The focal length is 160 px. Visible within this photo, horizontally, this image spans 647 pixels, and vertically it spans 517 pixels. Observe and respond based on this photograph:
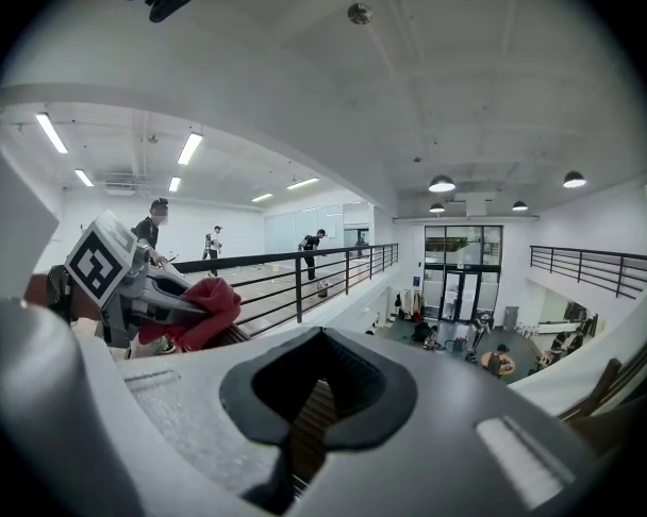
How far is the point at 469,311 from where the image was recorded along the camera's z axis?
17.805 ft

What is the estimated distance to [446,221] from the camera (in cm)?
541.6

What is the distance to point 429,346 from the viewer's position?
12.000ft

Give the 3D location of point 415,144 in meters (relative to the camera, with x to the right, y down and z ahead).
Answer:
(2.230, -2.749, 3.030)

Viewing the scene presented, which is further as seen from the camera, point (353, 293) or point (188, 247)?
point (188, 247)

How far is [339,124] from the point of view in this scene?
207.0 cm

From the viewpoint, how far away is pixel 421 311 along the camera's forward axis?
6.50m

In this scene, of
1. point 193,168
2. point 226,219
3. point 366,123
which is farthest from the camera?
point 226,219

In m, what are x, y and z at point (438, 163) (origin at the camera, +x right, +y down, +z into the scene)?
(3.321, -2.705, 3.567)

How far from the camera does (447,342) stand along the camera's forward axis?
4564 millimetres

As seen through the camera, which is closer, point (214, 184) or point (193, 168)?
point (193, 168)

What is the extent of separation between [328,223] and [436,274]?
206.03 inches

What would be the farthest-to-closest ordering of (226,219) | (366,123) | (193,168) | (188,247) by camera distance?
(226,219), (188,247), (193,168), (366,123)

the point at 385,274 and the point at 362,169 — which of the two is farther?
the point at 385,274

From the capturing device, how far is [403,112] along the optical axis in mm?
2175

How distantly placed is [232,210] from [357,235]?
5.85 meters

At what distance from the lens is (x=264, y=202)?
7.03 meters

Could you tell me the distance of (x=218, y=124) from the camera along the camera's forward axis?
92.9 cm

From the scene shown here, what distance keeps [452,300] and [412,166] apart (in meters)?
5.83

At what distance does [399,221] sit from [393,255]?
152.9 centimetres

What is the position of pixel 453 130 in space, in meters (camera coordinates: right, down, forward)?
(2.806, -2.721, 2.253)

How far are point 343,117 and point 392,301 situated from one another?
7221mm

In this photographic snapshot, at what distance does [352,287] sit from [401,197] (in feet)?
17.27
